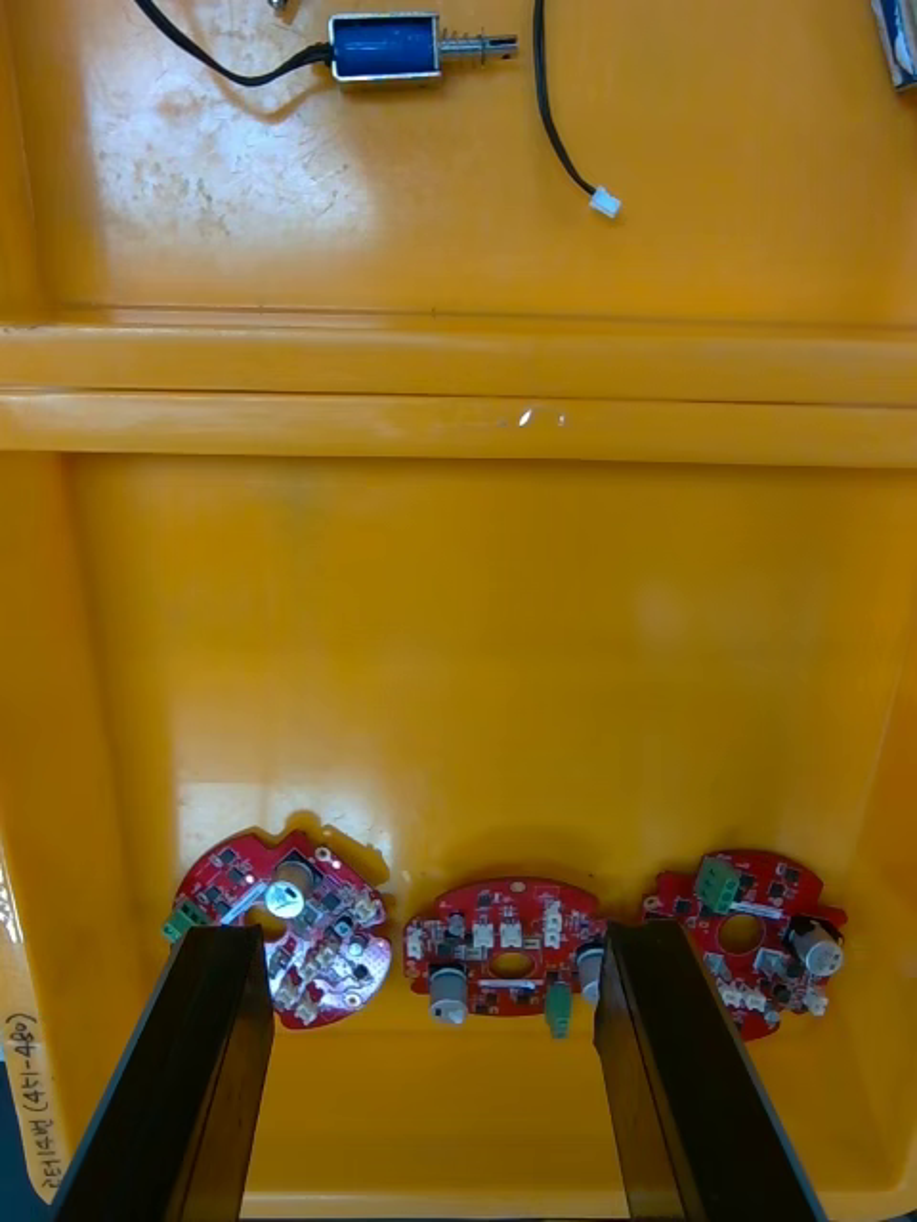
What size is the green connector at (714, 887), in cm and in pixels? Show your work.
Real span ~ 1.9 cm
Edges: (707, 904), (727, 863)
Apparent span = sqrt((727 - 707)**2 + (904 - 863)**2) = 46 px
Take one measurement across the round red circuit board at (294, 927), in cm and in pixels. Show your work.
Real span ~ 9.0 cm
Edges: (204, 858), (376, 990)
Apparent span = sqrt((376 - 204)**2 + (990 - 858)**2) = 217 px
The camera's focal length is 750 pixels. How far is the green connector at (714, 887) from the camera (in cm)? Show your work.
Depth = focal length * real span / apparent span = 750 * 1.9 / 46 = 31.0 cm
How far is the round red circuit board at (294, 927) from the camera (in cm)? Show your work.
Depth = focal length * real span / apparent span = 750 * 9.0 / 217 = 31.1 cm
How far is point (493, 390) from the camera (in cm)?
18.3
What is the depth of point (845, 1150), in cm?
29.2
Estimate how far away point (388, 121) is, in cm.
21.9
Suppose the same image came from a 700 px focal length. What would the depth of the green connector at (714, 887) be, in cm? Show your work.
Depth = focal length * real span / apparent span = 700 * 1.9 / 46 = 28.9 cm
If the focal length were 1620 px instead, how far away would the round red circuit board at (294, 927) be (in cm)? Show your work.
Depth = focal length * real span / apparent span = 1620 * 9.0 / 217 = 67.2 cm
